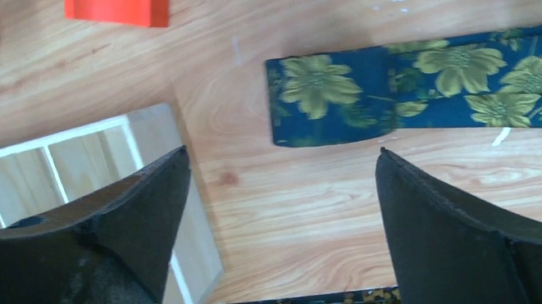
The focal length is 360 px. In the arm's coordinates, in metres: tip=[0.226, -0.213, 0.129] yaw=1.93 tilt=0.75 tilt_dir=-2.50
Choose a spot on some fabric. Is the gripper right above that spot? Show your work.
Fabric: at (517, 78)
Going straight down, the gripper lands at: (307, 129)
Offset right in the picture: about 0.119 m
Offset up in the picture: about 0.030 m
Picture right, in the arm's axes = (cos(yaw), sin(yaw)) = (cos(1.93), sin(1.93)) = (-0.352, 0.936)
Picture up, in the arm's axes = (-sin(yaw), cos(yaw)) = (-0.936, -0.352)
Move = offset right * picture right + offset up * picture up = 0.119 * (-0.352, 0.936) + 0.030 * (-0.936, -0.352) = (-0.070, 0.101) m
Goal = tip + move = (0.226, -0.213) + (-0.070, 0.101) = (0.156, -0.112) m
Distance to move = sqrt((-0.070)^2 + 0.101^2) = 0.123 m
Lined up (within 0.02 m)? 0.123 >= 0.02, so no
